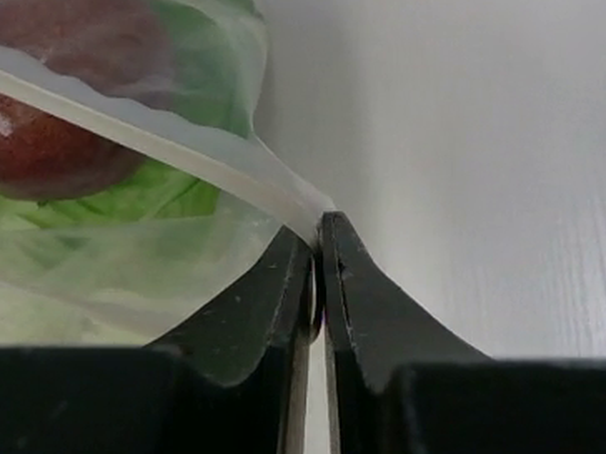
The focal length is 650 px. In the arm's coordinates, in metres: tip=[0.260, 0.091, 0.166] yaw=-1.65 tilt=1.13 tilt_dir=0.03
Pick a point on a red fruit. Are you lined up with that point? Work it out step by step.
Red fruit: pixel (24, 140)
Spot straight below the gripper: (396, 260)
Gap right in the picture ~ -0.080 m
Gap up in the picture ~ 0.024 m
Picture right, in the arm's axes = (cos(yaw), sin(yaw)) = (cos(-1.65), sin(-1.65)) = (-0.079, -0.997)
Picture up, in the arm's axes = (-sin(yaw), cos(yaw)) = (0.997, -0.079)
Move = gap right * picture right + gap up * picture up = -0.080 * (-0.079, -0.997) + 0.024 * (0.997, -0.079) = (0.030, 0.078) m
Goal = tip + move = (0.260, 0.091) + (0.030, 0.078) = (0.290, 0.169) m
Distance to move = sqrt(0.030**2 + 0.078**2) = 0.084 m
Lined up (within 0.02 m)? 0.084 >= 0.02, so no
